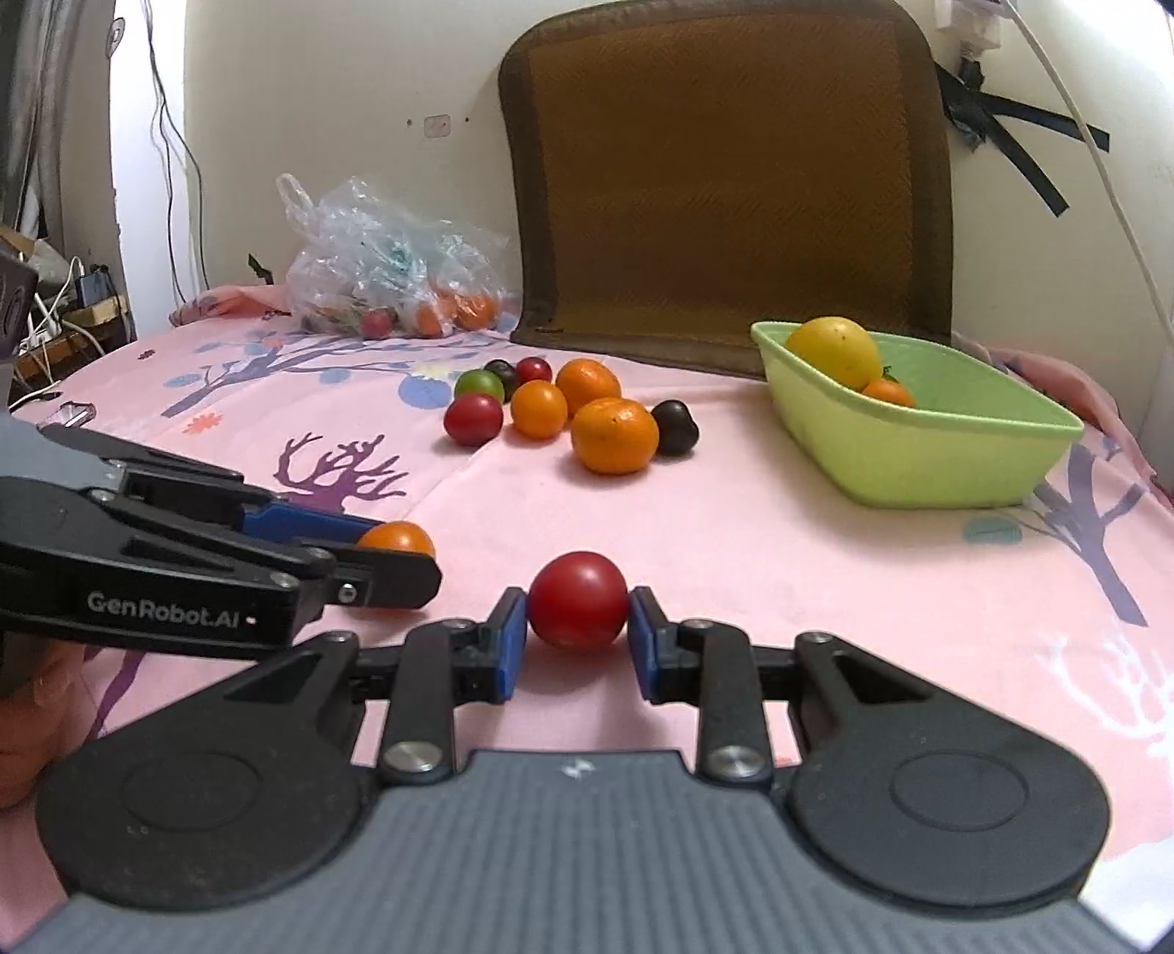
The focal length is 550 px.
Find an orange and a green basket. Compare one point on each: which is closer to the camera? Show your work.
Orange: pixel (613, 432), depth: about 24.6 cm
Green basket: pixel (980, 439), depth: about 19.4 cm
Depths: 19.4 < 24.6
Closer to the camera: green basket
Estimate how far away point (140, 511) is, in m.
0.10
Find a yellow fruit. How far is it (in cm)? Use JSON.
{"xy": [833, 346], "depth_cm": 28.3}
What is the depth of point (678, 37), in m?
0.34
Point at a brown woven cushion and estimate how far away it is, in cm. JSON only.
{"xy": [719, 166], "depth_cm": 38.4}
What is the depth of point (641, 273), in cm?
45.7
